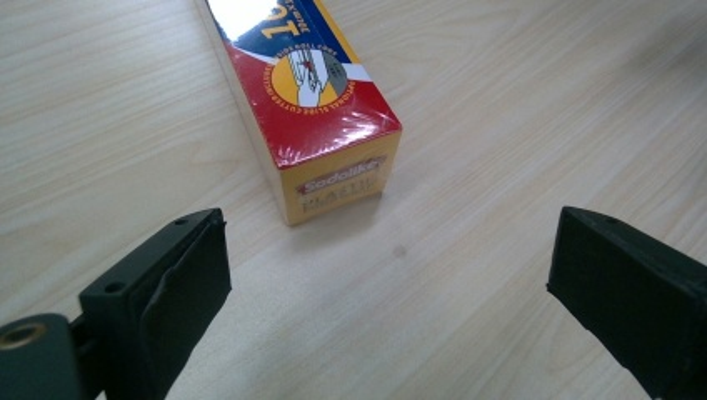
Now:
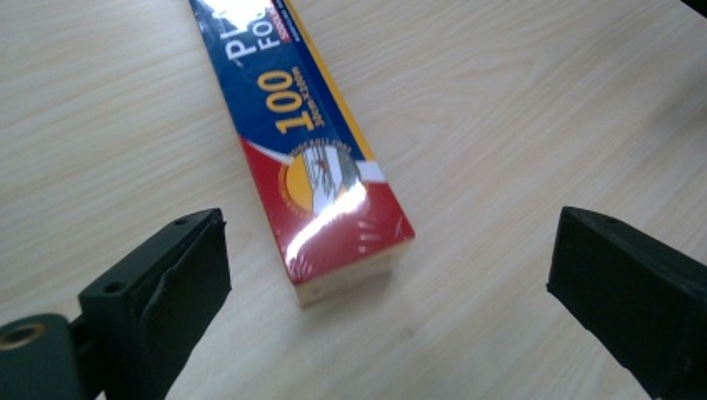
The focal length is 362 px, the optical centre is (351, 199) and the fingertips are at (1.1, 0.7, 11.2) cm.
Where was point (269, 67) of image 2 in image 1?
out of view
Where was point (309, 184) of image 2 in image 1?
[294, 81]
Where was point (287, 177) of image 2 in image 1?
[272, 75]
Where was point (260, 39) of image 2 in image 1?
out of view
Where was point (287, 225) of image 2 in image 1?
[272, 117]
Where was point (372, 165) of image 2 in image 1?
[358, 67]
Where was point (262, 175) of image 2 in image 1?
[248, 74]
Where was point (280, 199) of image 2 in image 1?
[266, 93]
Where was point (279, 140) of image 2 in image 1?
[264, 45]
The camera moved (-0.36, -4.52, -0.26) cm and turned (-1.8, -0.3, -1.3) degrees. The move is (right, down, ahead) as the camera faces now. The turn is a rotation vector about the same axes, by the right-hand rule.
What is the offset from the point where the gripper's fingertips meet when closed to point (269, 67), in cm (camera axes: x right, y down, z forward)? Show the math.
In image 1: out of view, so can't triangulate
Estimated depth: about 16.5 cm
Right of the camera = (x - centre x) * depth / focal length = (269 - 351) * 16.5 / 362 = -3.7 cm
Down from the camera = (y - centre y) * depth / focal length = (67 - 199) * 16.5 / 362 = -6.0 cm
From the fingertips = (right, down, depth) - fingertips = (-3.7, -6.0, 16.5) - (1.1, 0.7, 11.2) = (-4.8, -6.7, 5.3) cm
Between the fingers? no
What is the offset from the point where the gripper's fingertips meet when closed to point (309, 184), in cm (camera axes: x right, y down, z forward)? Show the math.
In image 1: (294, 81)
Lens distortion: small
Without the rotation = (294, 81) rotated by (1.8, 0.3, 1.3) degrees = (298, 67)
Disparity in y = 67 - 184 = -117 px
Pixels from centre = 67 - 199 = -132 px
Depth = (focal length * move down - pixels from centre * move ahead) / disparity = (362 * (-4.52) - (-132) * (-0.26)) / (-117) = (-1636.24 - 34.32) / (-117) = -1670.56 / (-117) = 14.3 cm
Right of the camera = (x - centre x) * depth / focal length = (309 - 351) * 14.3 / 362 = -1.7 cm
Down from the camera = (y - centre y) * depth / focal length = (184 - 199) * 14.3 / 362 = -0.6 cm
From the fingertips = (right, down, depth) - fingertips = (-1.7, -0.6, 14.3) - (1.1, 0.7, 11.2) = (-2.8, -1.3, 3.1) cm
Between the fingers? no
